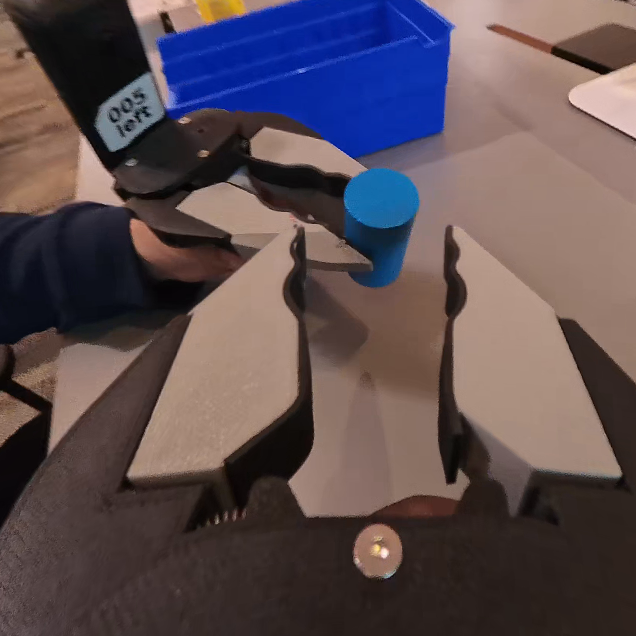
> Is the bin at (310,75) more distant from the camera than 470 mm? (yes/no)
no
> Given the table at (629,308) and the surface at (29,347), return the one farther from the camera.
The surface at (29,347) is the farther one.
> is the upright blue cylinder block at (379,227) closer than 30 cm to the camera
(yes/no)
yes
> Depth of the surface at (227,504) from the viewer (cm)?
The camera is 7.1 cm from the surface at (227,504).
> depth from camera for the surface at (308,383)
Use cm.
Roughly 8.0 cm.
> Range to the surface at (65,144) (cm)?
The camera is 254.4 cm from the surface at (65,144).
